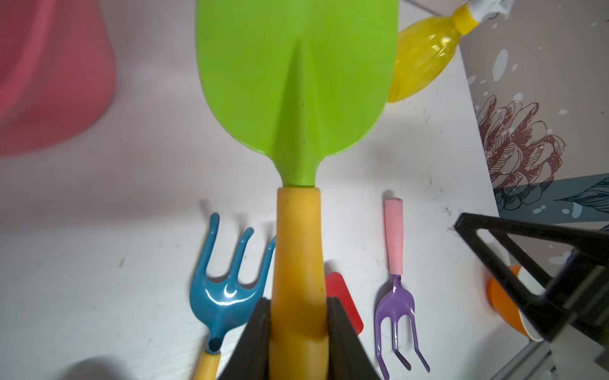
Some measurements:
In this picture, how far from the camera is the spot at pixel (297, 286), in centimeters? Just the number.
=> 6.9
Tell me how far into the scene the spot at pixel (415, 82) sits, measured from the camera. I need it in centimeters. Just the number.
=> 32.6
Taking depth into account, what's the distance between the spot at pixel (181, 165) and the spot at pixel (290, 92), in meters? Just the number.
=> 0.179
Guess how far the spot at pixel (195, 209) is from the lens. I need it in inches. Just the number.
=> 8.6
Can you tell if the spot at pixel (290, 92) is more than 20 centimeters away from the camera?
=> No.
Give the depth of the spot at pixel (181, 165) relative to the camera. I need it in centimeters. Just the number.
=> 21.9
